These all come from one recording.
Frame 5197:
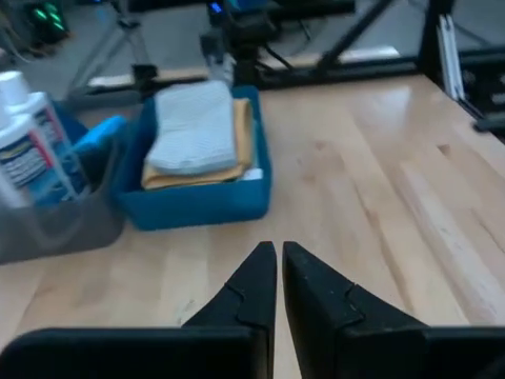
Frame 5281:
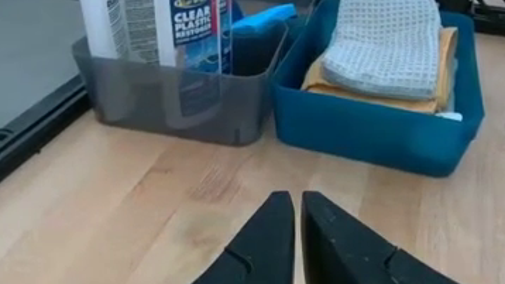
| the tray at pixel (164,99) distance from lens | 16.8 in |
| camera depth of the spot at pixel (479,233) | 14.3 in |
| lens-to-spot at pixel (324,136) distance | 16.8 in |
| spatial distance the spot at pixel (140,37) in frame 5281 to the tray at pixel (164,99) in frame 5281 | 3.3 in |
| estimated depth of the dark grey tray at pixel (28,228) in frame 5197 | 14.1 in |
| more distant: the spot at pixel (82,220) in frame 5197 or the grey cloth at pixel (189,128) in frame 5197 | the grey cloth at pixel (189,128) in frame 5197 |
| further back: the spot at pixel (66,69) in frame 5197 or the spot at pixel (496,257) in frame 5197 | the spot at pixel (66,69) in frame 5197 |
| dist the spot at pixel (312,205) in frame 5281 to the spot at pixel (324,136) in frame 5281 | 13.2 in |
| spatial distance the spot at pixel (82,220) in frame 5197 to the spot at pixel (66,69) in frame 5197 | 143.7 in |
